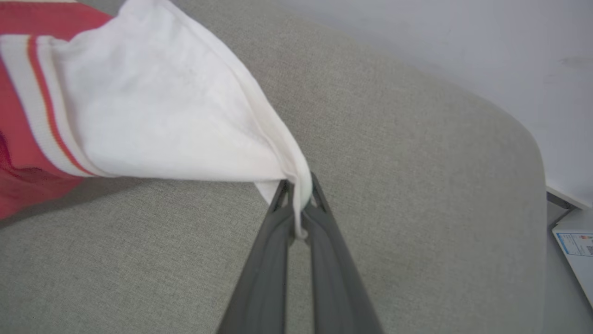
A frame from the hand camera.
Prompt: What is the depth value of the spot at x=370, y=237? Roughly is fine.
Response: 0.22 m

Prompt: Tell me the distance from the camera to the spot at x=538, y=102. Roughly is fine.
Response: 0.44 m

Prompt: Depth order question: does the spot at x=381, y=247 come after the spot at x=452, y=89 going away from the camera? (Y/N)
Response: N

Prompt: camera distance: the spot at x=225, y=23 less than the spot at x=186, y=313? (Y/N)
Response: N

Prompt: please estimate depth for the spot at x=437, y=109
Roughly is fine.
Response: 0.28 m

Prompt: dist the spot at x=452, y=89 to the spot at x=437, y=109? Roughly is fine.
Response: 0.06 m

